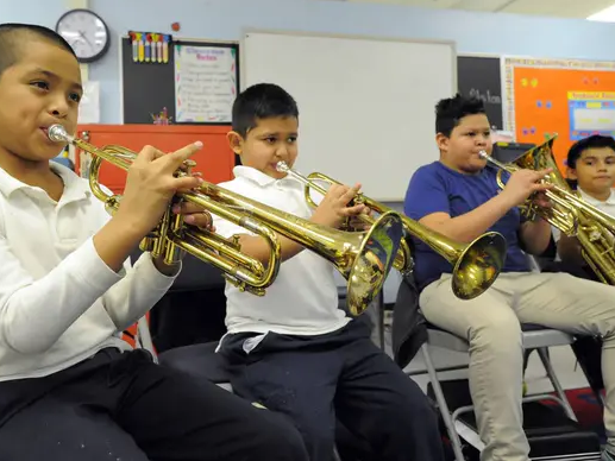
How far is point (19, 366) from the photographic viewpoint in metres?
0.82

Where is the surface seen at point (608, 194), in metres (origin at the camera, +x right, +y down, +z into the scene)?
(1.43, -0.17, 2.49)

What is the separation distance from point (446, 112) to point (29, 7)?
296 cm

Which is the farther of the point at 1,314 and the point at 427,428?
the point at 427,428

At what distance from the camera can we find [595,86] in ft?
14.5

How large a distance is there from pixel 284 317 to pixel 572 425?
1.04m

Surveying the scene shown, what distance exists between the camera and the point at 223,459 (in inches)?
34.4

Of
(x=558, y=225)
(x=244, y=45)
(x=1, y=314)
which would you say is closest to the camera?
(x=1, y=314)

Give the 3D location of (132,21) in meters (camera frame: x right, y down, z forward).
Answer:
(-1.24, -1.47, 3.51)

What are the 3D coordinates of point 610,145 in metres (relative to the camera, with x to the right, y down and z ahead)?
(1.44, -0.40, 2.48)

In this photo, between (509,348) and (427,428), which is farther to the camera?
(509,348)

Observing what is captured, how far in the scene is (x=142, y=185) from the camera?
83 centimetres

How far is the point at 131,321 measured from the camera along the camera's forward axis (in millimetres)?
1056

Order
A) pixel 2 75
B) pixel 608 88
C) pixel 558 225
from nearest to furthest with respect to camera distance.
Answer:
pixel 2 75, pixel 558 225, pixel 608 88

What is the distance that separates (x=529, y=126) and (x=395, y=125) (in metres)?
1.17

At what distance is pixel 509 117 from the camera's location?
420 centimetres

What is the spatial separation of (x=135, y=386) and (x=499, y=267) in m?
0.96

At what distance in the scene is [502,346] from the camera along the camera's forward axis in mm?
1486

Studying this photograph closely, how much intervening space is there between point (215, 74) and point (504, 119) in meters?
2.34

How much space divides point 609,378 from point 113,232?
5.16ft

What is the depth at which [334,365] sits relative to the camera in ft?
4.11

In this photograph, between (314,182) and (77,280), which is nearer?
(77,280)

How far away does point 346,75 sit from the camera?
3.84m
